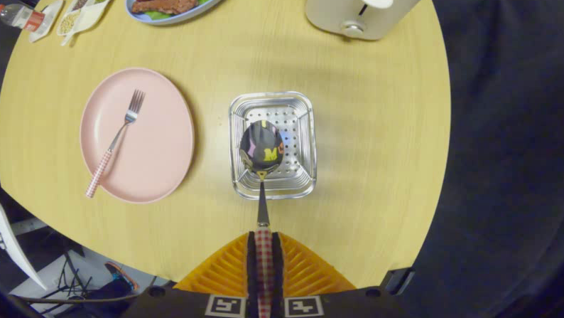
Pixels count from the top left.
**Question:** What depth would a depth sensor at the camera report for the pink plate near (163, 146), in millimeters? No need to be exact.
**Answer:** 283 millimetres

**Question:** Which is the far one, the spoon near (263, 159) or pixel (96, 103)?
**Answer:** pixel (96, 103)

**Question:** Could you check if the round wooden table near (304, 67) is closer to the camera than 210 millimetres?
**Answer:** no

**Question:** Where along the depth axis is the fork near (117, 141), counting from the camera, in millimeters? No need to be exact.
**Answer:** 281 millimetres

